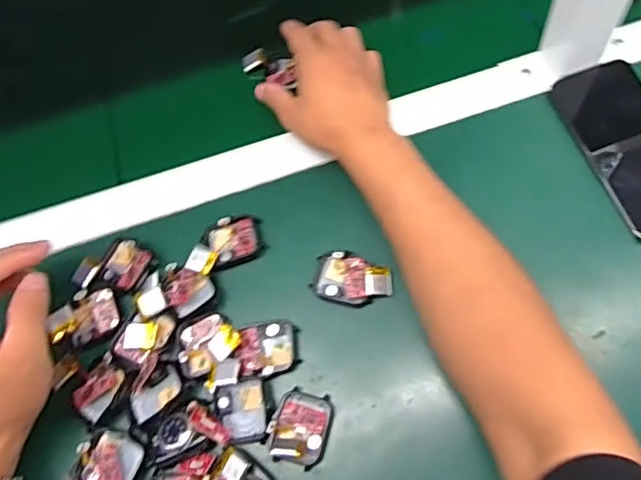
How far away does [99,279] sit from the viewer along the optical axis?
1.516 feet

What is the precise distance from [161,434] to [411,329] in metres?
0.187

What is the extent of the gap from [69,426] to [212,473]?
11.2 cm

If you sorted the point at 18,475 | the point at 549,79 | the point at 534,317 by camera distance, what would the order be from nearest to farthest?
the point at 534,317, the point at 18,475, the point at 549,79

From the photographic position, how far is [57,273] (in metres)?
0.463

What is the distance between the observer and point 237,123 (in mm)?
505

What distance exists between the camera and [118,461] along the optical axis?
417 mm

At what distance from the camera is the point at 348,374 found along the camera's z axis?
0.421 m

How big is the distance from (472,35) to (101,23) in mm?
494

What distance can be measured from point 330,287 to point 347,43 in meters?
0.205

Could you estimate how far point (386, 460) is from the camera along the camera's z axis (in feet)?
1.315

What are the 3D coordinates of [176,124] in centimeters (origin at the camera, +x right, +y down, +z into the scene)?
(-12.4, -10.4, 50.8)

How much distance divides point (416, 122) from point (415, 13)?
0.425 ft

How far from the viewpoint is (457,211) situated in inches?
15.17

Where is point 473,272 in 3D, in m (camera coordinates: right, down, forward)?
(0.100, 0.020, 0.358)

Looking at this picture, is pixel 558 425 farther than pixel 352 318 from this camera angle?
No

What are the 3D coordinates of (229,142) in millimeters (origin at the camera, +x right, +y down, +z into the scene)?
(-79, -89, 510)

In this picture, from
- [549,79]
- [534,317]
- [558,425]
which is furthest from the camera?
[549,79]

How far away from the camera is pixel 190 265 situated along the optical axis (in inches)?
17.84

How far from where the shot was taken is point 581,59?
442mm

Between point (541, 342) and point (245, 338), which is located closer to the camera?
point (541, 342)

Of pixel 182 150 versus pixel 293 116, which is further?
pixel 182 150

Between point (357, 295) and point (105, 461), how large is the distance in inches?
7.96
